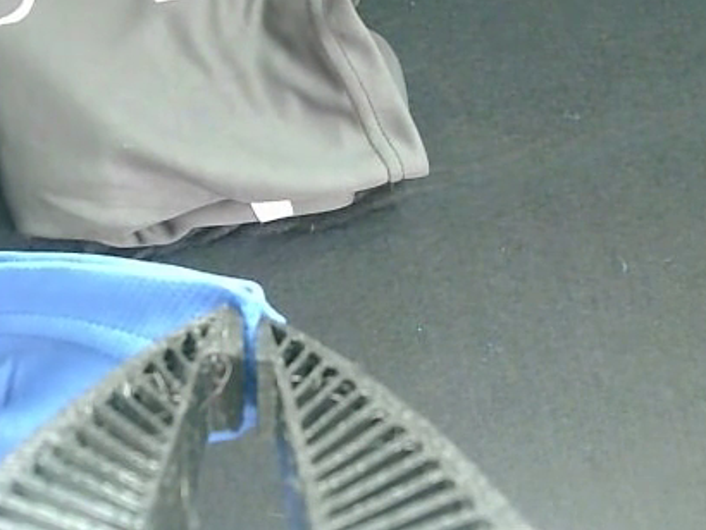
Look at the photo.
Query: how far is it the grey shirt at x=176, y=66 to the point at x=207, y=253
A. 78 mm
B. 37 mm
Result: A
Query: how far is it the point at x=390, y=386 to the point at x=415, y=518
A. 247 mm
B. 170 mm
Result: A
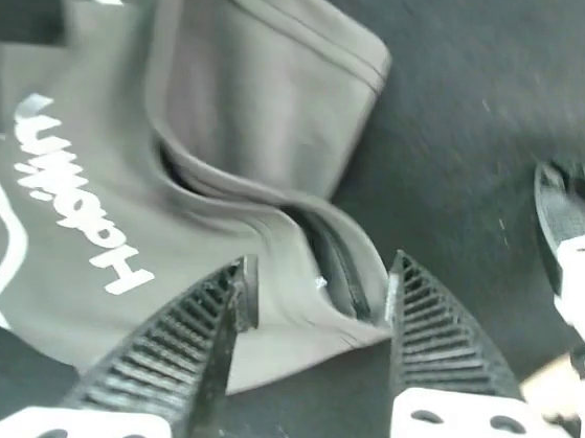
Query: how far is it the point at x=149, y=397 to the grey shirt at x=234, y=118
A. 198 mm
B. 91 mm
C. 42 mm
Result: A
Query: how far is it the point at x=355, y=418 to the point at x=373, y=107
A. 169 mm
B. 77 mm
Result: A
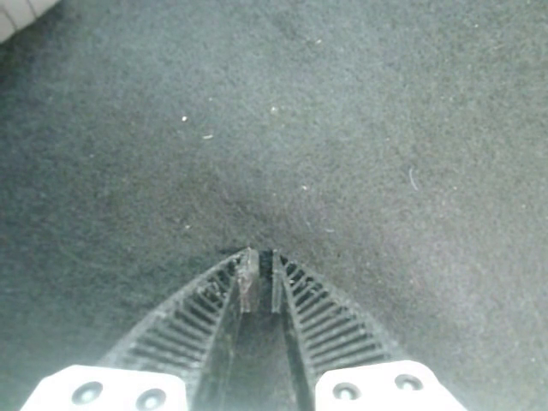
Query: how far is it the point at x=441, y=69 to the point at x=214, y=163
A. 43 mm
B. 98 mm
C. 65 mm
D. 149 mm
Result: B
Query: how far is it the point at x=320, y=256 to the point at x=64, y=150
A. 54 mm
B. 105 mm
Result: B
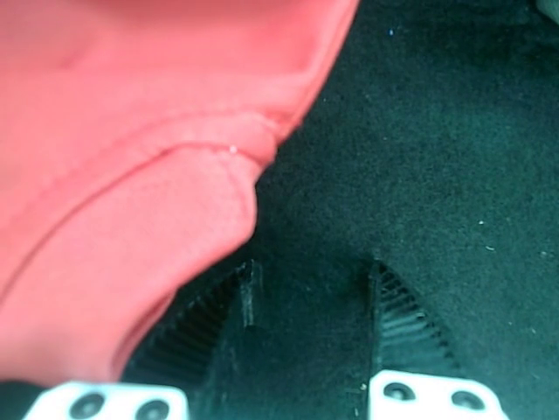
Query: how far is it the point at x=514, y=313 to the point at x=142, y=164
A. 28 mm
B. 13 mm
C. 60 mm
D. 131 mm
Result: D
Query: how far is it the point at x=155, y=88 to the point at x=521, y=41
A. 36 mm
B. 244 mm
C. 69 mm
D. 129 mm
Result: D
